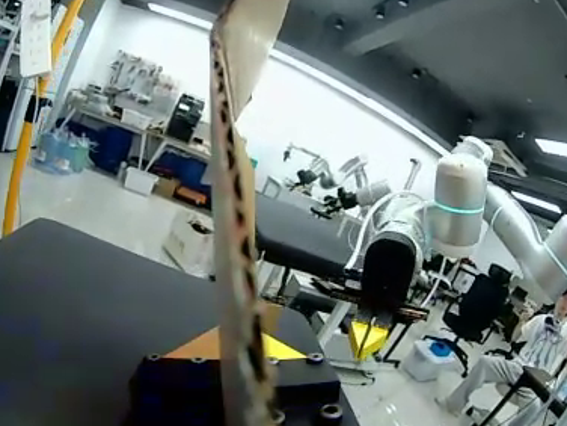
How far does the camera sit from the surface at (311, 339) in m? 0.65 m
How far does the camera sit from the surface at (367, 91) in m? 4.49 m
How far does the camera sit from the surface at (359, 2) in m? 3.31 m
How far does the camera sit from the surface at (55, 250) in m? 0.49 m
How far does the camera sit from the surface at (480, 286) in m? 3.03 m
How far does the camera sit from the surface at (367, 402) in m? 1.69 m
